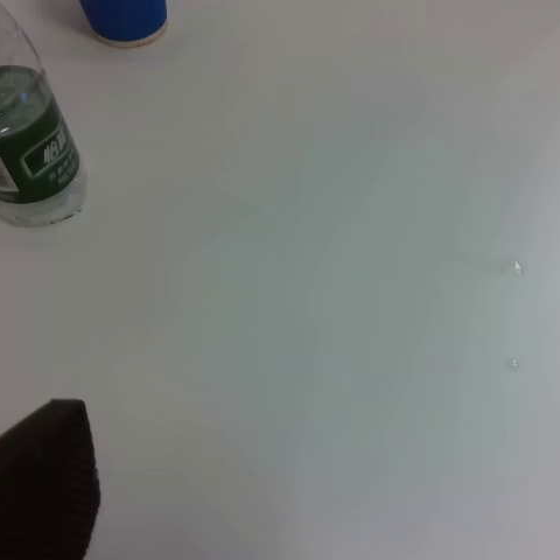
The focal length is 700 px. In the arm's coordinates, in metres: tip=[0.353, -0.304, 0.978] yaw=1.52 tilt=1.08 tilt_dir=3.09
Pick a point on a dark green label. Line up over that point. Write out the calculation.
Dark green label: pixel (41, 152)
Spot straight below the gripper: below the image
Offset right in the image ≈ -0.173 m
Offset up in the image ≈ 0.257 m
Image right, in the arm's axes = (cos(yaw), sin(yaw)) = (cos(1.52), sin(1.52)) = (0.051, 0.999)
Image up, in the arm's axes = (-sin(yaw), cos(yaw)) = (-0.999, 0.051)
Move = offset right × image right + offset up × image up = -0.173 × (0.051, 0.999) + 0.257 × (-0.999, 0.051) = (-0.266, -0.160) m
Target = tip + move = (0.353, -0.304) + (-0.266, -0.160) = (0.087, -0.464) m
Distance to move = √((-0.266)² + (-0.160)²) = 0.310 m
Lined up to begin with (within 0.02 m)? 0.310 ≥ 0.02, so no
